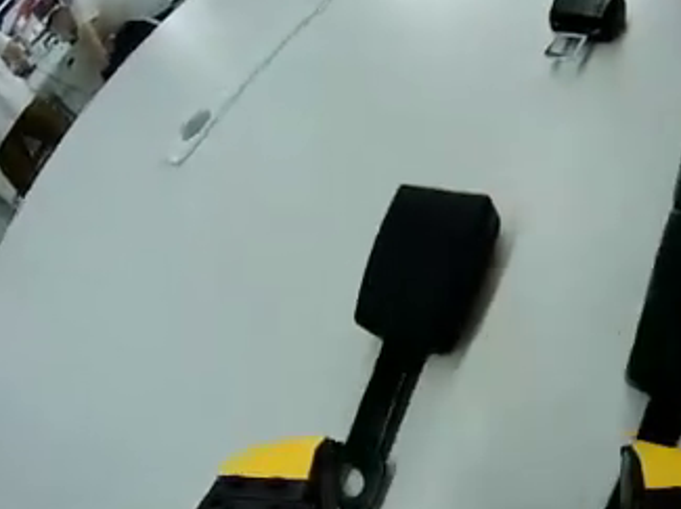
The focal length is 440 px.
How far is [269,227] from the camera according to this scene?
300 mm

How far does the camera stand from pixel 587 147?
0.216m

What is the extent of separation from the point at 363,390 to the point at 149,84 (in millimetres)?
591

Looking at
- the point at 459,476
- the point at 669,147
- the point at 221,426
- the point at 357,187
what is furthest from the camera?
the point at 357,187

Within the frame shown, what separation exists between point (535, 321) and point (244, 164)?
0.849 ft

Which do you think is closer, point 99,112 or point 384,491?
point 384,491

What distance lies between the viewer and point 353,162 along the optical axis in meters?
0.295

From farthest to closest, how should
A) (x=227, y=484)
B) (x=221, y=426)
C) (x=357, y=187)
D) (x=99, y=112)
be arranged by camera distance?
(x=99, y=112), (x=357, y=187), (x=221, y=426), (x=227, y=484)

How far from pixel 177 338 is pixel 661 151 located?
1.072ft

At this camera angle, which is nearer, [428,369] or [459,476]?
[459,476]

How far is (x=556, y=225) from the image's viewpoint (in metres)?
0.204

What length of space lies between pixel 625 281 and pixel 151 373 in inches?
11.80

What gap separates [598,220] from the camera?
19.4 centimetres

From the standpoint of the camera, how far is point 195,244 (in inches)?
13.06

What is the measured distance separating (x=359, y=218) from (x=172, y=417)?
0.177 metres

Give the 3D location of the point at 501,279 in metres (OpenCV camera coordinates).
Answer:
(0.078, 0.013, 0.204)

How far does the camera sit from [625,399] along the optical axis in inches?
5.90

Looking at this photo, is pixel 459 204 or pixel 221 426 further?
pixel 221 426

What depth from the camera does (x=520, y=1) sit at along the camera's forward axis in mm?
317

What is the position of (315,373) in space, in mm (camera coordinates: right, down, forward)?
(-15, 62, 228)

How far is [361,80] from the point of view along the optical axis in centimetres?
34.3

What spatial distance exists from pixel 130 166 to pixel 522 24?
43.3 centimetres

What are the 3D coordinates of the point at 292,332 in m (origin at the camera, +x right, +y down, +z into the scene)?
(-0.028, 0.043, 0.248)
